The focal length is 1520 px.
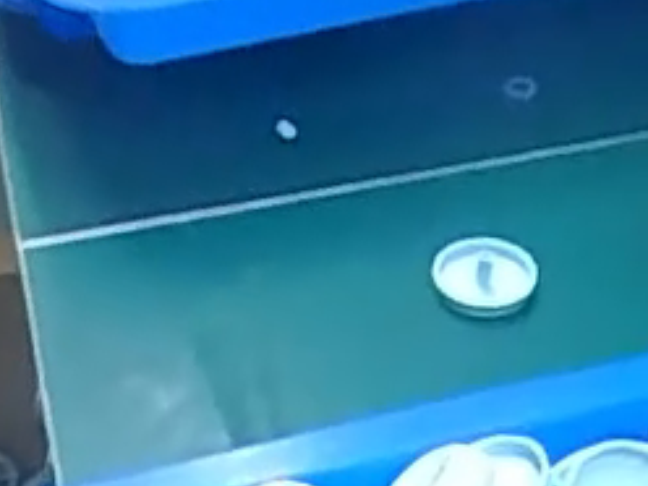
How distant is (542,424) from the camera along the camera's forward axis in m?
0.391

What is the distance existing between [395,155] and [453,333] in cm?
8.5

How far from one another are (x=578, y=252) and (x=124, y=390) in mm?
153

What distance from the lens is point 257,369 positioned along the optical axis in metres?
0.476

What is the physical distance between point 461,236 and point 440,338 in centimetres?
3.4

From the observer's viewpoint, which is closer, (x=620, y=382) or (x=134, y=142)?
(x=620, y=382)

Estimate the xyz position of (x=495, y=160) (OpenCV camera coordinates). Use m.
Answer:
(0.059, -0.028, 0.527)

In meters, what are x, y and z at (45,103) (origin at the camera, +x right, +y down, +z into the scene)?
(-0.106, -0.053, 0.572)

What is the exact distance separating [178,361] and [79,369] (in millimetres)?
32

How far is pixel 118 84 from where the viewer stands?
1.841 feet

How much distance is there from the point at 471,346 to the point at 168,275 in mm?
104

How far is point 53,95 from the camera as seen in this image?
0.575 meters

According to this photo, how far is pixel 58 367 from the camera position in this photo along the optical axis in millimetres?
465

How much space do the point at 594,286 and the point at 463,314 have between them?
47 mm

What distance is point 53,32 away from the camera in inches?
22.93

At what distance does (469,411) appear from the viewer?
39.3 cm

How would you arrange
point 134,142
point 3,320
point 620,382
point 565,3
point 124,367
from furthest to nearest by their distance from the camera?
1. point 3,320
2. point 565,3
3. point 134,142
4. point 124,367
5. point 620,382

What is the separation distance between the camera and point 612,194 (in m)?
0.512

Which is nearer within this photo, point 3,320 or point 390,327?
point 390,327

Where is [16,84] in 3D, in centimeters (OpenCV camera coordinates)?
(-11.8, -6.1, 57.6)

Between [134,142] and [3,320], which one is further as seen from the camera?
[3,320]

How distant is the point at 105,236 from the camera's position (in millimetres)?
501

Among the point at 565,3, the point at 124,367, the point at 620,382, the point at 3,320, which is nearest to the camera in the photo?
the point at 620,382
